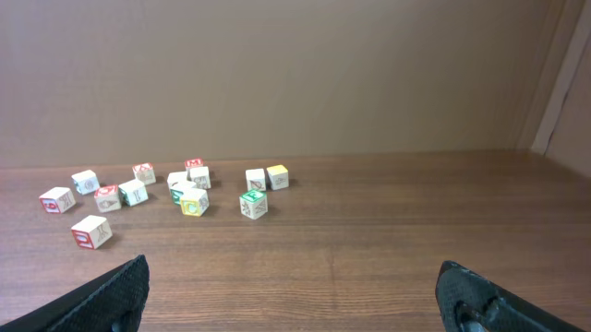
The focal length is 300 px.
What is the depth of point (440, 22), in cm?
53.8
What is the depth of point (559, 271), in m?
0.34
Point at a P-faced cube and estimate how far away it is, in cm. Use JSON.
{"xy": [56, 199], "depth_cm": 45.9}
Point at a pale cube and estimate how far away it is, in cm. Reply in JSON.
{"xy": [132, 189], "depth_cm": 47.7}
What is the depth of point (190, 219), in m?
0.44
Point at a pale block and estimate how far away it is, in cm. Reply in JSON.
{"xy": [85, 179], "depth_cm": 51.3}
